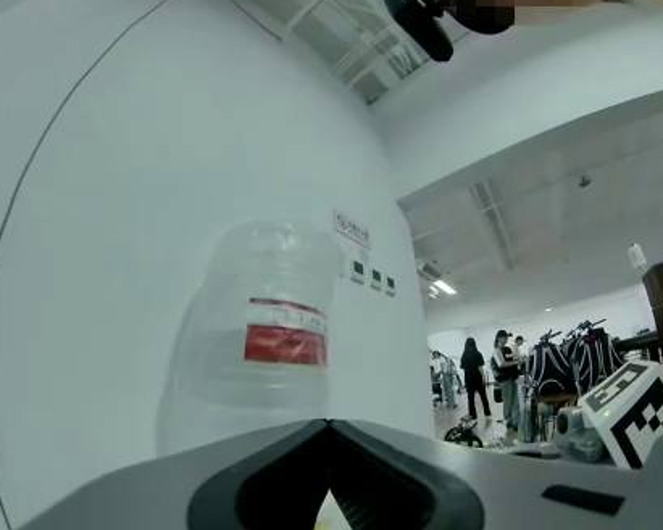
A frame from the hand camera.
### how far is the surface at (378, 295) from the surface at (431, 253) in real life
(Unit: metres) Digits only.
4.56

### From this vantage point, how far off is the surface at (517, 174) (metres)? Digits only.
3.15

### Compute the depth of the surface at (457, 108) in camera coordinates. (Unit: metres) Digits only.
1.60

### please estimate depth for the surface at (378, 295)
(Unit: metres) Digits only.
1.14

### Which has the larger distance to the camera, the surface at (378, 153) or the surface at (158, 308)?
surface at (378, 153)

